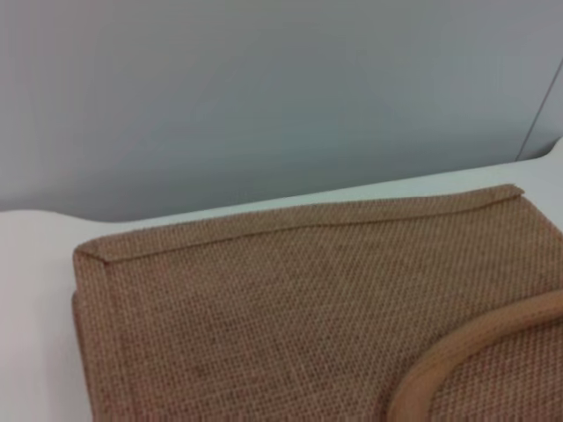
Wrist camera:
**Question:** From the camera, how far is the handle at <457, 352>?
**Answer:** 26 cm.

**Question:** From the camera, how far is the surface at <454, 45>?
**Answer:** 35 cm.

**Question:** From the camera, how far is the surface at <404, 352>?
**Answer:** 26 cm.

